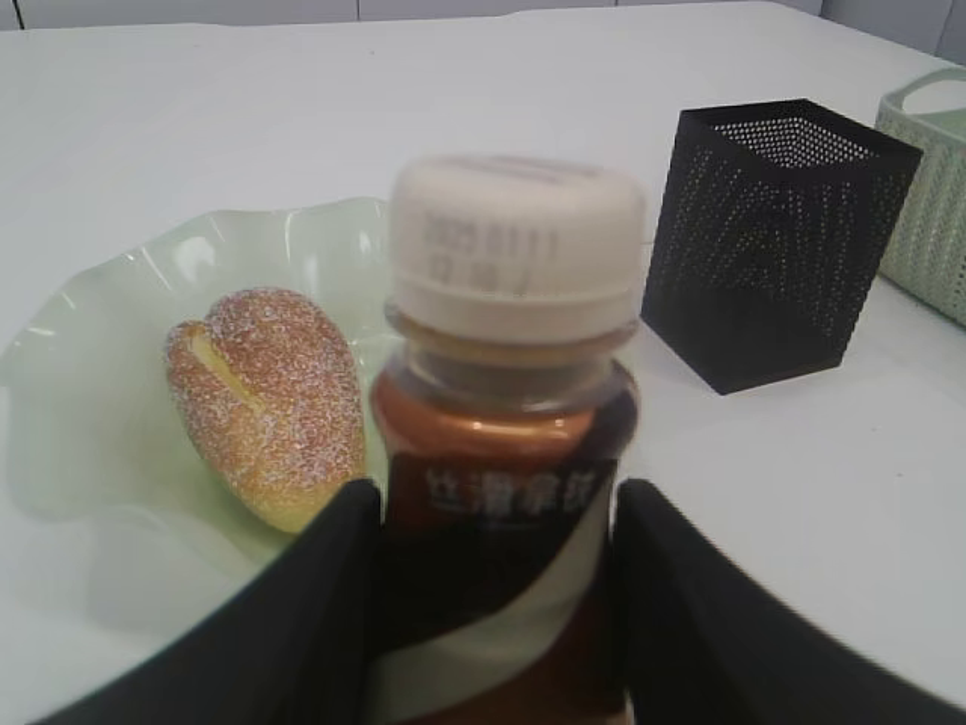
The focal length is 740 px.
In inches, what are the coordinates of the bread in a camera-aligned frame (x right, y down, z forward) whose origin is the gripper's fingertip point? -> (-2.9, -0.7, 4.8)
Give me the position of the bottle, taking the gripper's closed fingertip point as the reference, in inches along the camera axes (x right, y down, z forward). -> (0.0, -0.9, -1.1)
